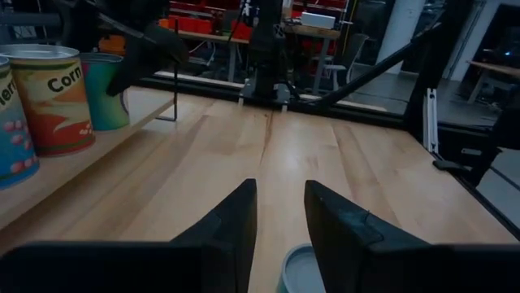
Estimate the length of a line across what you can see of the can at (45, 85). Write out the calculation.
True span ≈ 11.3 cm
Edges: (37, 45), (59, 155)
Apparent span = √((59 − 37)² + (155 − 45)²) = 112 px
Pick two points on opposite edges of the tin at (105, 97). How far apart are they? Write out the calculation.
True span ≈ 9.6 cm
Edges: (101, 53), (109, 130)
Apparent span = √((109 − 101)² + (130 − 53)²) = 77 px
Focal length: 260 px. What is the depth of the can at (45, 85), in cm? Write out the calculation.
Distance from the camera = focal length × true span / apparent span = 260 × 11.3 / 112 = 26.2 cm
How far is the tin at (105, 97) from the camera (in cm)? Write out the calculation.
Distance from the camera = focal length × true span / apparent span = 260 × 9.6 / 77 = 32.4 cm
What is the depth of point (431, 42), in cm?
54.9
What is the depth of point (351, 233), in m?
0.07
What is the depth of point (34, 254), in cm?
3.4
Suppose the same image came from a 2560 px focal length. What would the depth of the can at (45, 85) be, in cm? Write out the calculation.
Distance from the camera = focal length × true span / apparent span = 2560 × 11.3 / 112 = 258.3 cm
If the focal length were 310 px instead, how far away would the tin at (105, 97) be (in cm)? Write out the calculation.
Distance from the camera = focal length × true span / apparent span = 310 × 9.6 / 77 = 38.6 cm
